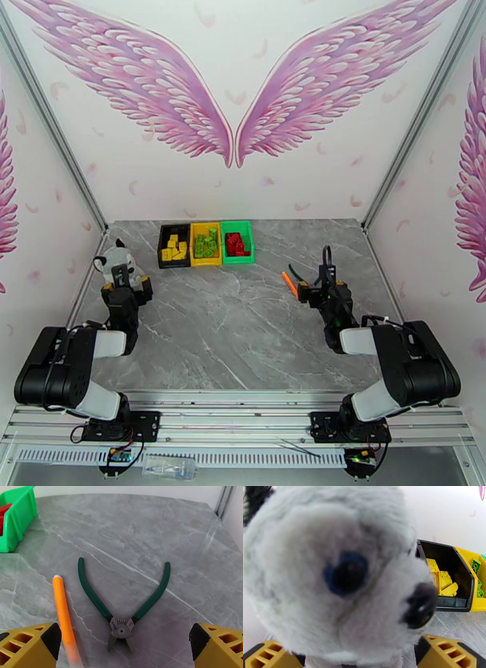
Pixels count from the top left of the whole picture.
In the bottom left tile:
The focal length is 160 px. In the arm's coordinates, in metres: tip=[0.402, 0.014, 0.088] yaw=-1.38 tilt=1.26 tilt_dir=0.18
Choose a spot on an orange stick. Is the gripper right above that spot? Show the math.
Orange stick: at (61, 605)
Going straight down, the gripper lands at: (123, 653)
Error right in the image ≈ -0.076 m
Error up in the image ≈ 0.050 m
Image right, in the arm's axes = (cos(yaw), sin(yaw)) = (cos(-1.38), sin(-1.38)) = (0.190, -0.982)
Image up, in the arm's axes = (-sin(yaw), cos(yaw)) = (0.982, 0.190)
Move = error right × image right + error up × image up = -0.076 × (0.190, -0.982) + 0.050 × (0.982, 0.190) = (0.035, 0.084) m
Goal = tip + move = (0.402, 0.014) + (0.035, 0.084) = (0.437, 0.098) m
Distance to move = √(0.035² + 0.084²) = 0.091 m
Lined up (within 0.02 m)? 0.091 ≥ 0.02, so no
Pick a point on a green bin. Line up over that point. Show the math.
Green bin: at (17, 514)
Going straight down, the gripper lands at: (123, 653)
Error right in the image ≈ -0.213 m
Error up in the image ≈ 0.201 m
Image right, in the arm's axes = (cos(yaw), sin(yaw)) = (cos(-1.38), sin(-1.38)) = (0.190, -0.982)
Image up, in the arm's axes = (-sin(yaw), cos(yaw)) = (0.982, 0.190)
Move = error right × image right + error up × image up = -0.213 × (0.190, -0.982) + 0.201 × (0.982, 0.190) = (0.157, 0.247) m
Goal = tip + move = (0.402, 0.014) + (0.157, 0.247) = (0.559, 0.261) m
Distance to move = √(0.157² + 0.247²) = 0.293 m
Lined up before the move (within 0.02 m)? 0.293 ≥ 0.02, so no
